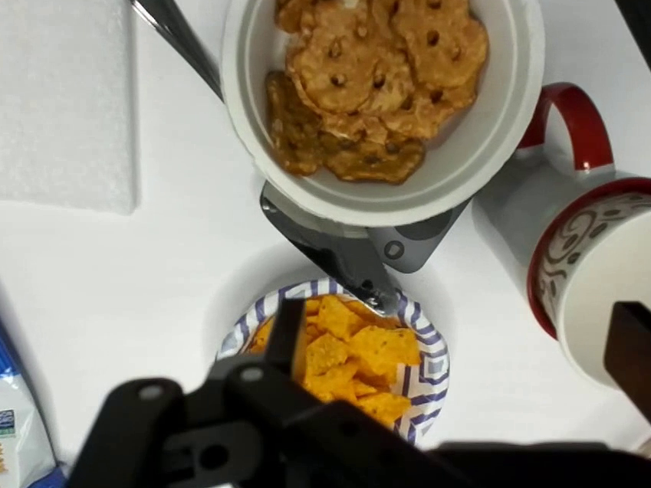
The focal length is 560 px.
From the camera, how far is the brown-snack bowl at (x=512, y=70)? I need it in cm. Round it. The depth is 28 cm.
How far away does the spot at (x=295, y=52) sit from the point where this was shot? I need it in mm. Depth: 290 mm.
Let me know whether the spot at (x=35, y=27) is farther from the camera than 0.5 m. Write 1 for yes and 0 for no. 0
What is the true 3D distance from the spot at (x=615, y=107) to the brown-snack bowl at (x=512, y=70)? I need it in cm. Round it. approx 10 cm
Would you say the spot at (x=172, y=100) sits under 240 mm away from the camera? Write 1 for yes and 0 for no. 0
